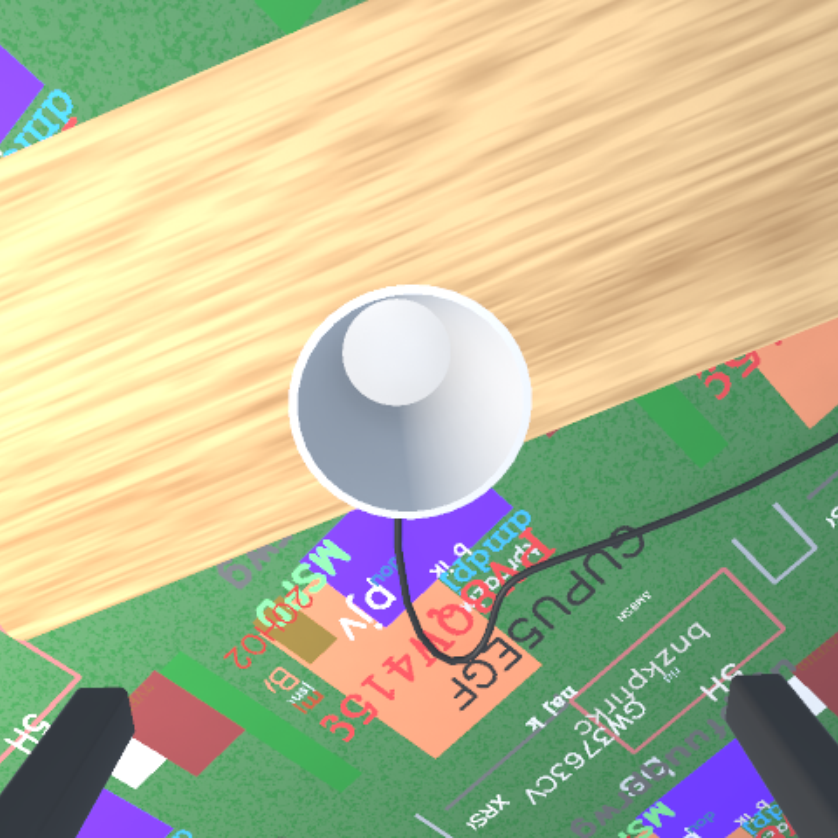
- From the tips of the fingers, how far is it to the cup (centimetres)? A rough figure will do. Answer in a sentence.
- The separation between the fingertips and the cup measures 21 cm.
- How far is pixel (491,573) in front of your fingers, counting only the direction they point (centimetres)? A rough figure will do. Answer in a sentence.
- The remaining forward travel before the fingers are even with pixel (491,573) is 22 cm.
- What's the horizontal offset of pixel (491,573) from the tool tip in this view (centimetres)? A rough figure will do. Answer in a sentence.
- The left/right displacement of pixel (491,573) relative to the tool tip is 4 cm right.
